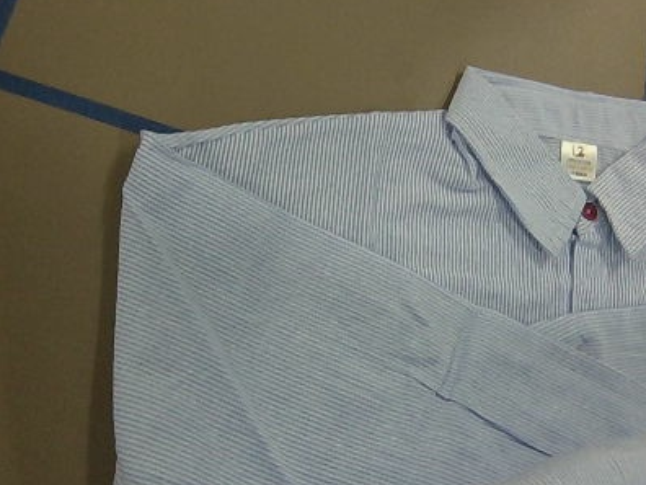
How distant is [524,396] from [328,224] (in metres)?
0.150

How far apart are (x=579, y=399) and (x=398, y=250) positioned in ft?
0.460

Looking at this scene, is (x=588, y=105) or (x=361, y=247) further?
(x=588, y=105)

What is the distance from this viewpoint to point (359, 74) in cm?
45.3

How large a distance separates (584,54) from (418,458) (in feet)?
0.946

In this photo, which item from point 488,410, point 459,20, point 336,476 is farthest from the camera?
point 459,20

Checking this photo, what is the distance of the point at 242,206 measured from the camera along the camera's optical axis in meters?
0.408

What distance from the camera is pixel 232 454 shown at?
1.255 feet

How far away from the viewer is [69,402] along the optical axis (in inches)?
14.60

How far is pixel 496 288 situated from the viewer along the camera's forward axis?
44.6 centimetres

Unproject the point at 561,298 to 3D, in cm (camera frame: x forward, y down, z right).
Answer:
(45.4, 3.3, 14.4)

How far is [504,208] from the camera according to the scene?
0.456 metres

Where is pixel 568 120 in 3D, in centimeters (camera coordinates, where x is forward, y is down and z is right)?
(48.6, -7.9, 15.8)

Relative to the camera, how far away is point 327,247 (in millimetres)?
418

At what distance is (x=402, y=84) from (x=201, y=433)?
23.4cm

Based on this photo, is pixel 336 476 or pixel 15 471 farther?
pixel 336 476

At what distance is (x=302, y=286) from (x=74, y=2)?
197 mm

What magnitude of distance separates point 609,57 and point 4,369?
418mm

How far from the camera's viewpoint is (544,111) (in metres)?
0.482

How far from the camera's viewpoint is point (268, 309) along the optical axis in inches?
15.85

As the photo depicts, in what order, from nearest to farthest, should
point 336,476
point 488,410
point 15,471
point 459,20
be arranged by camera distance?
point 15,471, point 336,476, point 488,410, point 459,20

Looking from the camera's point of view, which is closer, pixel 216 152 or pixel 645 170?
pixel 216 152

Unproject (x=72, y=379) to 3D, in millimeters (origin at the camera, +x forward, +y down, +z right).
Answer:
(374, 67, -122)
